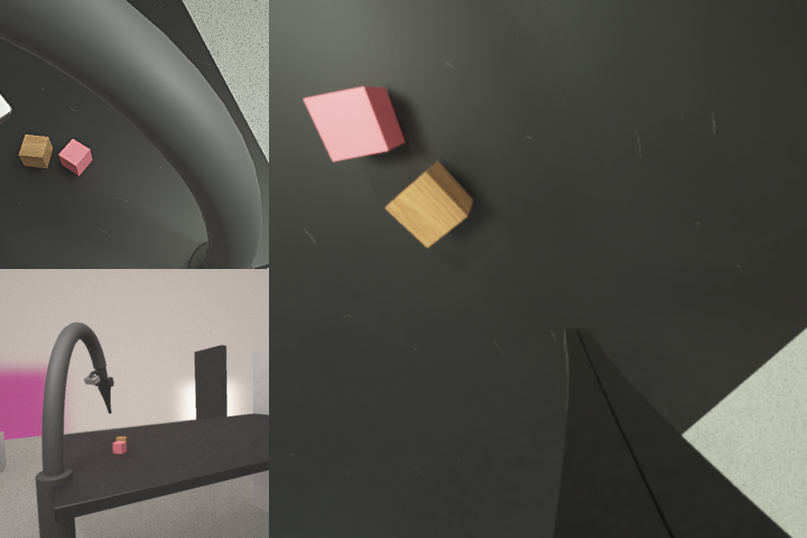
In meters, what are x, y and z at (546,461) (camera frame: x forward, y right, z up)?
(0.447, 0.012, -0.267)

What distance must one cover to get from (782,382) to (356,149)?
1958mm

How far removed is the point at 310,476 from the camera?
423mm

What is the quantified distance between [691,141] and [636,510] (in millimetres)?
258

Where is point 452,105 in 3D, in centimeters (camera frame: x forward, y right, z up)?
(22.3, -6.0, 11.6)

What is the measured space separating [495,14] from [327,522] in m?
0.67

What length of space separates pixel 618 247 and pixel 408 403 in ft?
0.96

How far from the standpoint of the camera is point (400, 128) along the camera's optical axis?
0.23 metres

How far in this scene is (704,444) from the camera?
1747mm

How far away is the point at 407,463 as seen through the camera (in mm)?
424

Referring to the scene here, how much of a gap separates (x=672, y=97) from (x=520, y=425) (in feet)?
1.27

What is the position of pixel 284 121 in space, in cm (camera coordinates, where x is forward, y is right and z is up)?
(22.0, -17.7, 10.3)

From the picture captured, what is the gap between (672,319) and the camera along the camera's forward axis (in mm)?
337

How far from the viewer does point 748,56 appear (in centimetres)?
22.1

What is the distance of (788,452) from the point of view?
1847mm

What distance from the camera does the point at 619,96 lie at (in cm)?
22.7

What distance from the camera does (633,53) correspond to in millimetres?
215
